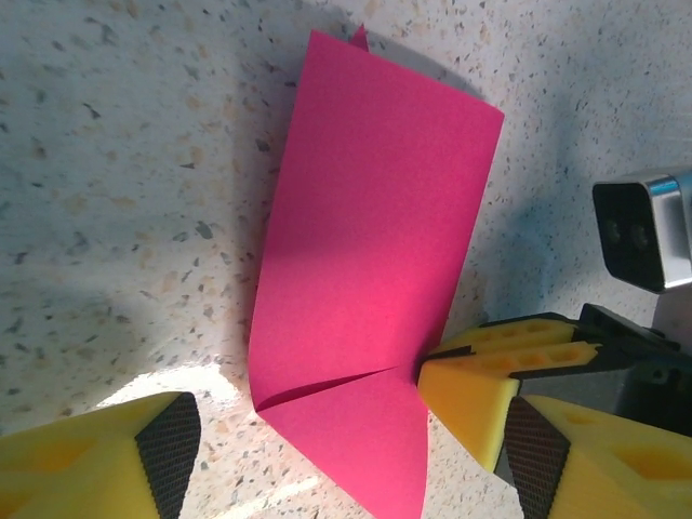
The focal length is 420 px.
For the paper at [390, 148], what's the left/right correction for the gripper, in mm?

11 millimeters right.

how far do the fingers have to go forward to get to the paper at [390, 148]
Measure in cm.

Approx. 6.3 centimeters.

